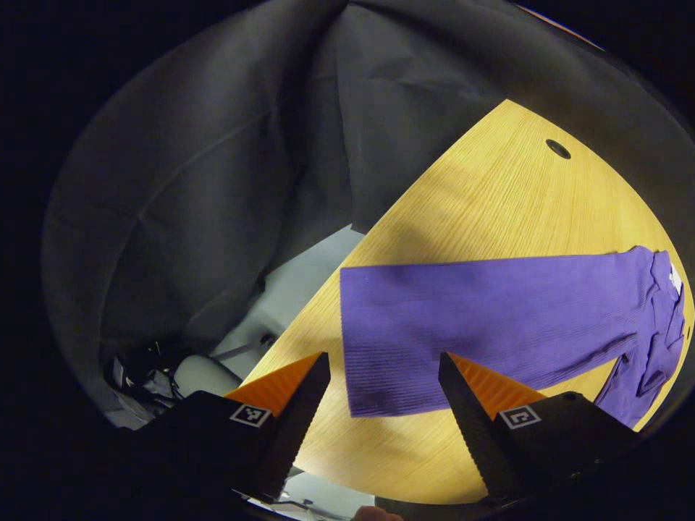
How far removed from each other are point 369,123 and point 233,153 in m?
0.370

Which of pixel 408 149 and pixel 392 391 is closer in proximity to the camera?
pixel 392 391

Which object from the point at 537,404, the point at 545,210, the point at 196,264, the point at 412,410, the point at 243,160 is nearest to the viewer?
the point at 537,404

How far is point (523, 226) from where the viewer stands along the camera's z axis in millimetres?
191

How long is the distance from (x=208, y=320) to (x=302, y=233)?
45.3cm

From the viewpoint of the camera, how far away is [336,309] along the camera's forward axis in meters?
0.168

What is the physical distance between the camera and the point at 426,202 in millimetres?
205

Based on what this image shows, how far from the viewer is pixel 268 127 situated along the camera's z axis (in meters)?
0.375

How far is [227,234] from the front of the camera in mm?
477

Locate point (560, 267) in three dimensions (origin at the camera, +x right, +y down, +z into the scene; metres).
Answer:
(0.221, 0.007, 0.167)

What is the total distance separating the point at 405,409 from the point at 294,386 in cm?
9.4

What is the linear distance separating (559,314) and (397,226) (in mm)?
192

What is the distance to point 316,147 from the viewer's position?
0.567m

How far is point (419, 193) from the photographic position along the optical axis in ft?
0.685

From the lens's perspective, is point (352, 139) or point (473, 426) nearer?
point (473, 426)

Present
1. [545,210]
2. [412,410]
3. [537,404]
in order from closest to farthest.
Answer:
[537,404] → [412,410] → [545,210]

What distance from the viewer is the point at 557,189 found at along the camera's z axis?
0.208m

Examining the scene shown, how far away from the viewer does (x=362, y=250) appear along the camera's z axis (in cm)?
18.8

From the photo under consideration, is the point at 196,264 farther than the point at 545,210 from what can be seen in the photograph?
Yes

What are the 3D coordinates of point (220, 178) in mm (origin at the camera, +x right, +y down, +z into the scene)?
(-254, -179, 378)

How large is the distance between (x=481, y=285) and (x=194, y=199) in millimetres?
487

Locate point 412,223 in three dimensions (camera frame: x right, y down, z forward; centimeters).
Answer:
(5.7, -3.7, 19.7)

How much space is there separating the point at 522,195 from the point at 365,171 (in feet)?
1.811
